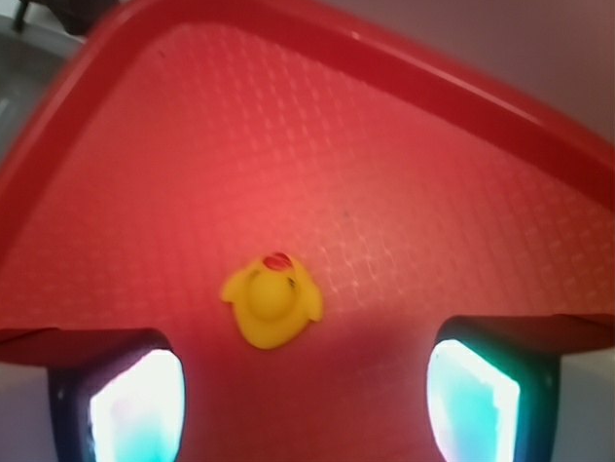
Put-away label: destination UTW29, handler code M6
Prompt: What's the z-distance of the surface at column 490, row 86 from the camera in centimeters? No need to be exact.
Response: 14

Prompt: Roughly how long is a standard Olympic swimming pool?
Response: 50 metres

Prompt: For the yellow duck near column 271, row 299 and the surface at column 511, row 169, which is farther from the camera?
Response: surface at column 511, row 169

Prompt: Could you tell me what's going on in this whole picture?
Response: A small yellow toy duck with a red beak sits on a red tray with a textured surface. Two gripper fingers with bright, whitish-teal glowing areas come in at the bottom left and bottom right. Beyond the tray's raised rim there are greyish surfaces and something dark in the top left corner.

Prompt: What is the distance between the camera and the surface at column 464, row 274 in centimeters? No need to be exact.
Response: 14

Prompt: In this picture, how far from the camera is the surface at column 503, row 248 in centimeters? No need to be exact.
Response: 14

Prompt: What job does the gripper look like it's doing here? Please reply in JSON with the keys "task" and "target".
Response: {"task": "probably reaching to pick up a small toy", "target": "yellow toy duck"}

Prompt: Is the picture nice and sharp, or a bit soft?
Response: A bit soft and blurry

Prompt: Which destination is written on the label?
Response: UTW29

